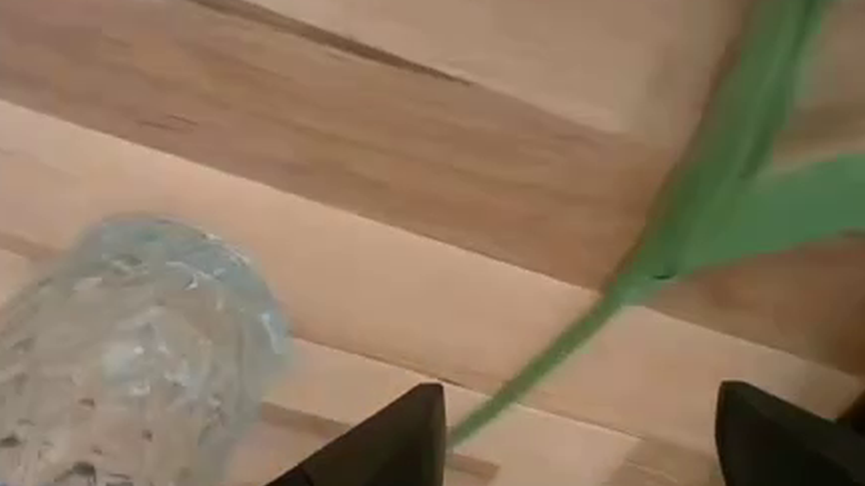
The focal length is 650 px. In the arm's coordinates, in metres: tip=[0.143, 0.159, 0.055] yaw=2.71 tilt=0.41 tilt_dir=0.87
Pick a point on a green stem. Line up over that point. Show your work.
Green stem: at (718, 177)
Going straight down, the gripper lands at: (606, 183)
Error right in the image ≈ 0.026 m
Error up in the image ≈ 0.005 m
Image right, in the arm's axes = (cos(yaw), sin(yaw)) = (cos(2.71), sin(2.71)) = (-0.908, 0.418)
Image up, in the arm's axes = (-sin(yaw), cos(yaw)) = (-0.418, -0.908)
Move = error right × image right + error up × image up = 0.026 × (-0.908, 0.418) + 0.005 × (-0.418, -0.908) = (-0.026, 0.006) m
New position = tip + move = (0.143, 0.159) + (-0.026, 0.006) = (0.117, 0.165) m
Distance to move = √((-0.026)² + 0.006²) = 0.027 m
Lined up already (within 0.02 m)? 0.027 ≥ 0.02, so no
